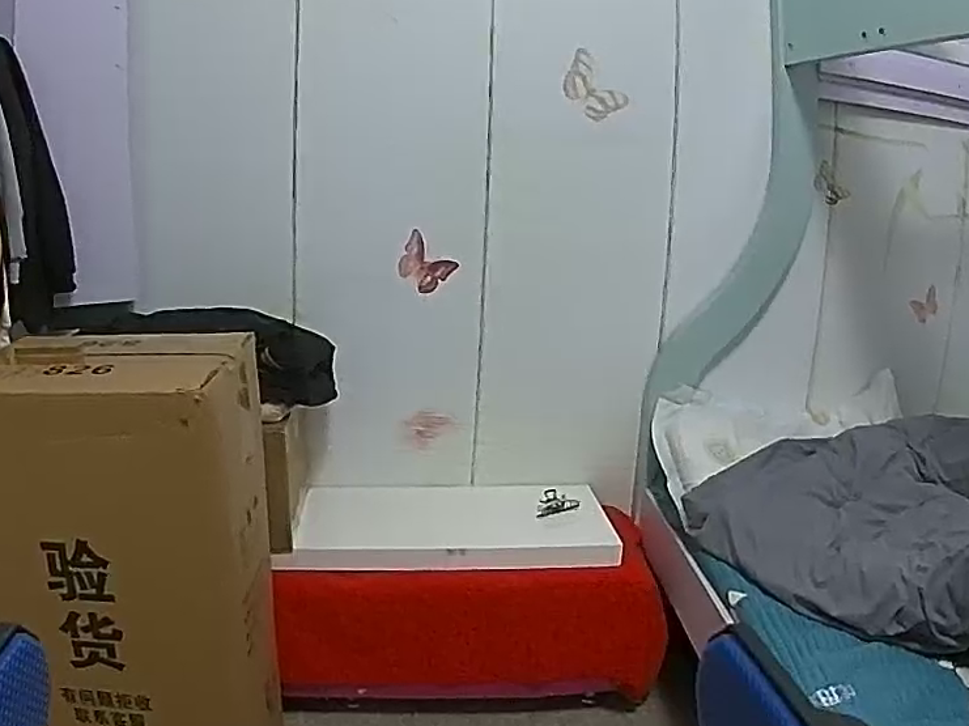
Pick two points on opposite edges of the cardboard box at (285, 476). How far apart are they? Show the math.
Physical size: about 27.4 cm
Edges: (281, 406), (290, 552)
Size in pixels = sqrt((290 - 281)^2 + (552 - 406)^2) = 146 px
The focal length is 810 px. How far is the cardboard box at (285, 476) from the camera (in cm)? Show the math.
Distance = focal length * physical size / size in pixels = 810 * 27.4 / 146 = 152.0 cm
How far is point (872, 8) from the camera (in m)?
1.07
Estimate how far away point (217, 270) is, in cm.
167.9
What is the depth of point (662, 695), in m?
1.62
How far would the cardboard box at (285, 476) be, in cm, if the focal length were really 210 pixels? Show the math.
Distance = focal length * physical size / size in pixels = 210 * 27.4 / 146 = 39.4 cm
